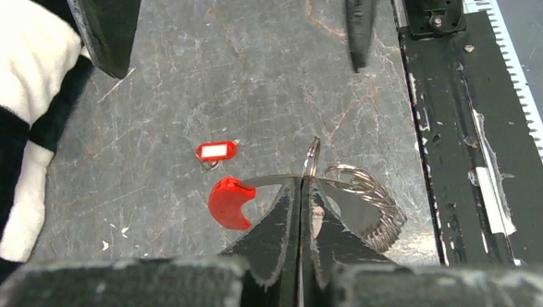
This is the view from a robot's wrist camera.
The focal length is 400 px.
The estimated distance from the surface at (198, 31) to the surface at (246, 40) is 8.0cm.
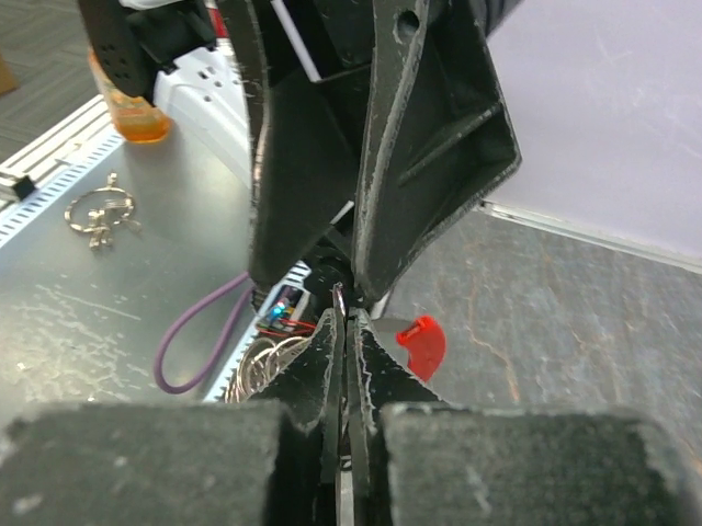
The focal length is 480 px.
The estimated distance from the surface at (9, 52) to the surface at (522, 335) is 295.7cm.
